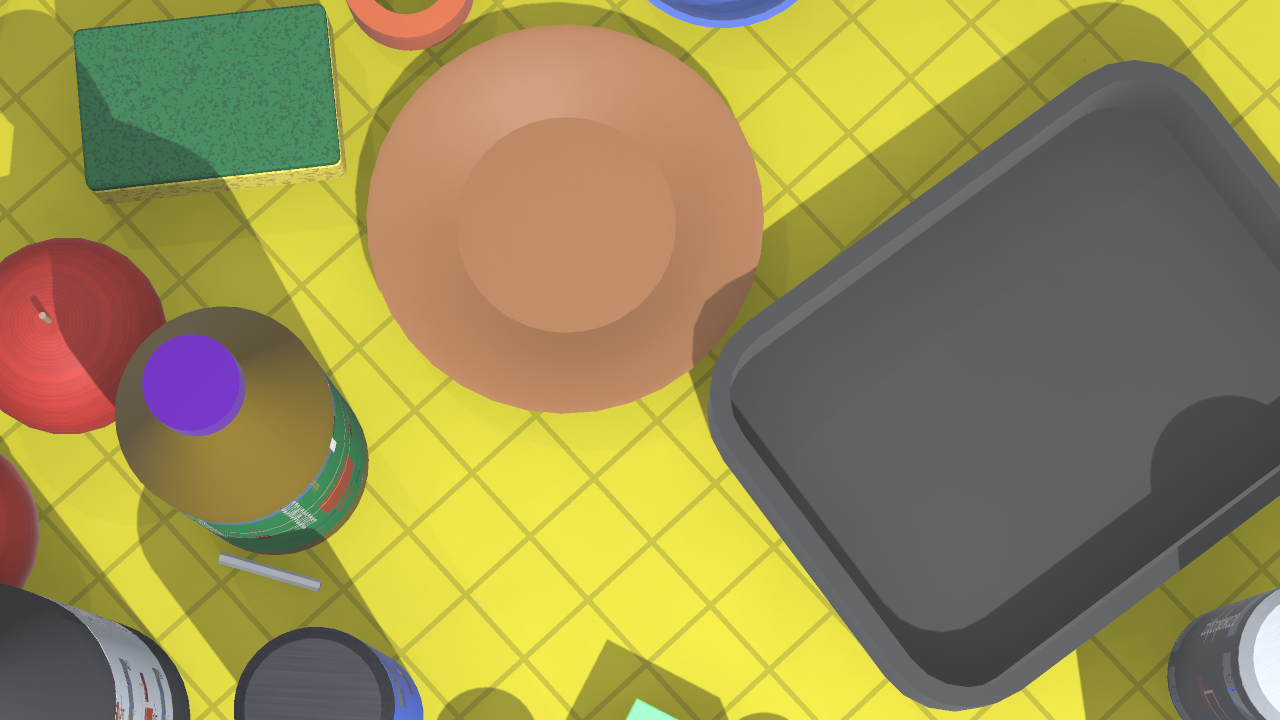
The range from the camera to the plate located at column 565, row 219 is 1071 millimetres.
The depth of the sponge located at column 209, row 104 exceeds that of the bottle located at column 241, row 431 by 169 millimetres.
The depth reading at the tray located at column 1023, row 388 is 1062 millimetres.
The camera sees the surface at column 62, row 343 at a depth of 1000 millimetres.
